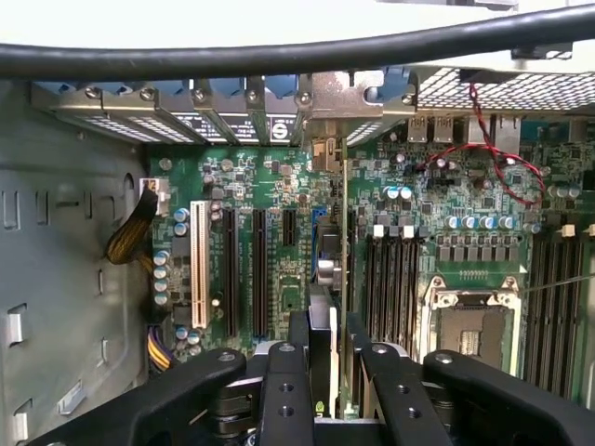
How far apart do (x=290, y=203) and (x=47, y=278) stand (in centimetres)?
15.1

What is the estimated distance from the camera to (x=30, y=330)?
142 millimetres

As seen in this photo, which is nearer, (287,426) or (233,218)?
(287,426)

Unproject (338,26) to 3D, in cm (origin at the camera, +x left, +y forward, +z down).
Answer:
(-1.2, 10.0, -5.5)

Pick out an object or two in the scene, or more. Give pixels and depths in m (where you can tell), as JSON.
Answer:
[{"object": "CPU socket", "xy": [469, 329], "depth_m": 0.270}, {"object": "gpu", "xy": [341, 242]}]

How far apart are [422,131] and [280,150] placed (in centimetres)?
9.6

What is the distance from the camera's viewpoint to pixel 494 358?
273mm

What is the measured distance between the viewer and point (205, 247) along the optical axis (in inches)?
9.75

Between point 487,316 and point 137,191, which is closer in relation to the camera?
point 137,191

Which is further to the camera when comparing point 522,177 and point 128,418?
point 522,177

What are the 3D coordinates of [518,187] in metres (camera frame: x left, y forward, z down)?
(-0.161, 0.264, -0.029)

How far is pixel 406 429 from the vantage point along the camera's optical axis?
0.230ft

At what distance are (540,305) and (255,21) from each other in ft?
0.929

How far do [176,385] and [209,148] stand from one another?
190 millimetres

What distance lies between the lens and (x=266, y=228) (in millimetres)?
254

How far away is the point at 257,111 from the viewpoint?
0.491 feet

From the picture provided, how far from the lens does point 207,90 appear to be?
140mm

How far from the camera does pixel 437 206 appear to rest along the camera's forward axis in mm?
262
